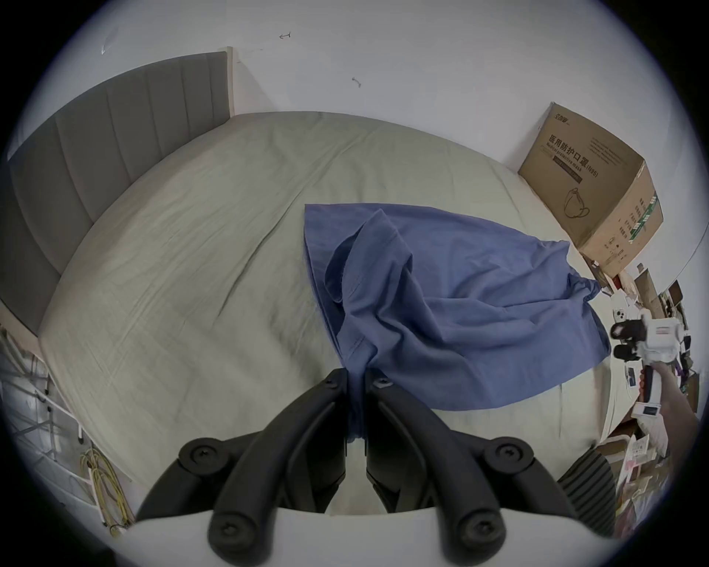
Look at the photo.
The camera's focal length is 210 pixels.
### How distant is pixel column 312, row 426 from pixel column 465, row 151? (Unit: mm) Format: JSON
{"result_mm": 1033}

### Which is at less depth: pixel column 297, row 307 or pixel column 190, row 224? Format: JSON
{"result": "pixel column 297, row 307"}

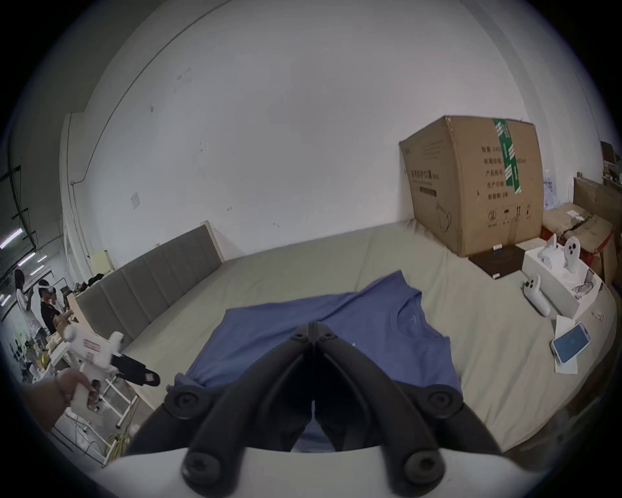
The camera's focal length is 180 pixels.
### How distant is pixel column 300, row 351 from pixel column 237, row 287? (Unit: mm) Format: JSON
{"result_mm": 873}

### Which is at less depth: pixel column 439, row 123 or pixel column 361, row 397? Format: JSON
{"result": "pixel column 361, row 397"}

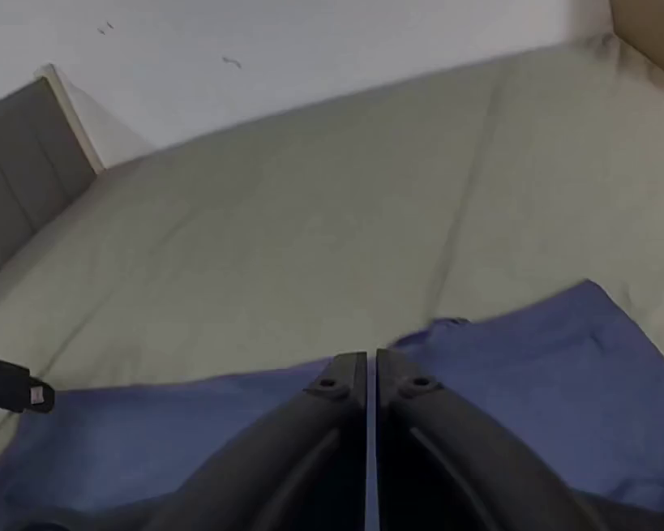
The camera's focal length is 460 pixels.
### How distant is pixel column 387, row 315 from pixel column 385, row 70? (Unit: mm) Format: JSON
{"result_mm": 780}

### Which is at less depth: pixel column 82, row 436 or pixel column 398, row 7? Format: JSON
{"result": "pixel column 82, row 436"}

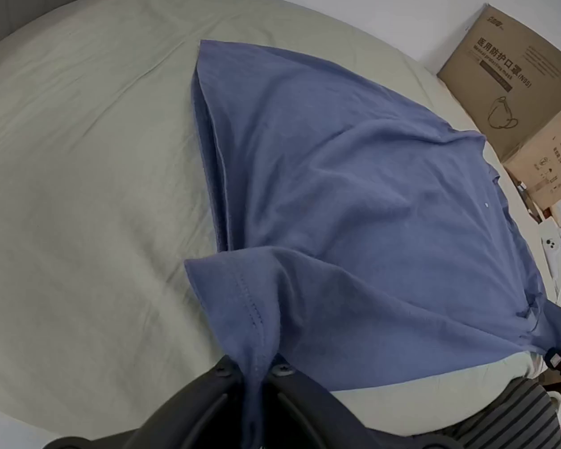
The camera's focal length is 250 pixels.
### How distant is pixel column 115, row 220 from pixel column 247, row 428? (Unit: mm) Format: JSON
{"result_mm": 144}

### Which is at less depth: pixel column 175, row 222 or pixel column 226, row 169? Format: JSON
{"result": "pixel column 175, row 222"}

